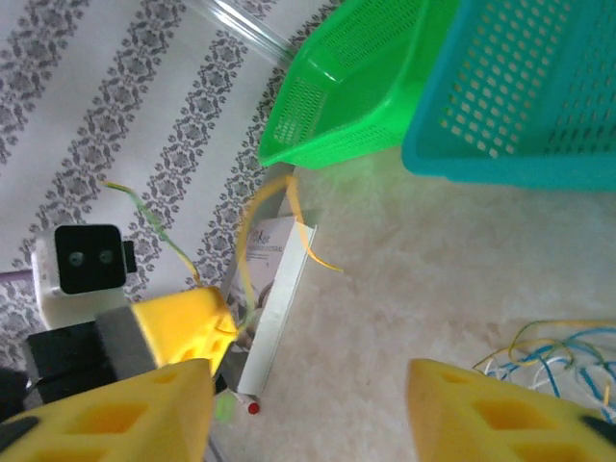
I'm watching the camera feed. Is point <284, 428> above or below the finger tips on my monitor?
below
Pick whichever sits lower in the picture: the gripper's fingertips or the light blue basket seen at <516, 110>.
the gripper's fingertips
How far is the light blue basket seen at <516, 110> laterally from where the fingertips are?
right by 17.8 centimeters
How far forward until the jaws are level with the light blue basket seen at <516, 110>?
26.5 centimeters
